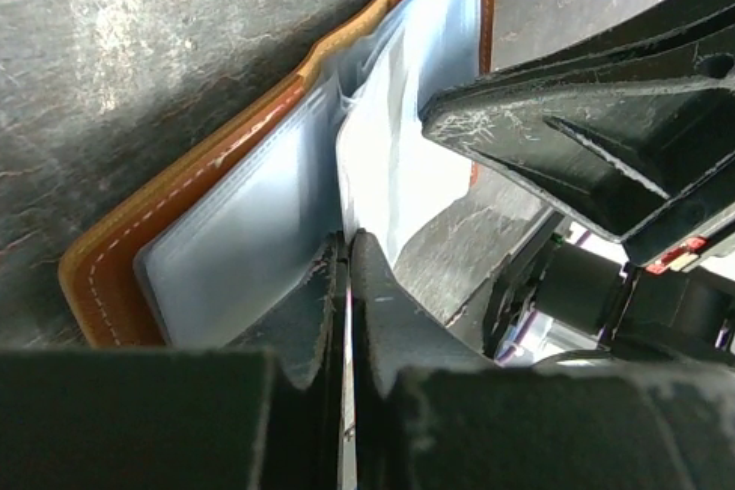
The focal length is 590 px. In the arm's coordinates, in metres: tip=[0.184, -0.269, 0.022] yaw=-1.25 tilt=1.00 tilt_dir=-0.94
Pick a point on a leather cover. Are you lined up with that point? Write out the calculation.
Leather cover: at (98, 282)
Where the gripper would land if lowered straight down: (295, 225)
Error right in the image ≈ -0.058 m
Error up in the image ≈ 0.031 m (measured in the arm's xy plane; from this camera angle, the point appears below the landing spot)
Image right, in the arm's axes = (cos(yaw), sin(yaw)) = (cos(-1.25), sin(-1.25)) = (0.315, -0.949)
Image up, in the arm's axes = (-sin(yaw), cos(yaw)) = (0.949, 0.315)
Move = error right · image right + error up · image up = -0.058 · (0.315, -0.949) + 0.031 · (0.949, 0.315) = (0.011, 0.065) m
Target = tip + move = (0.184, -0.269) + (0.011, 0.065) = (0.195, -0.204) m
Length of the move = √(0.011² + 0.065²) = 0.066 m
Lined up (within 0.02 m)? 0.066 ≥ 0.02, so no
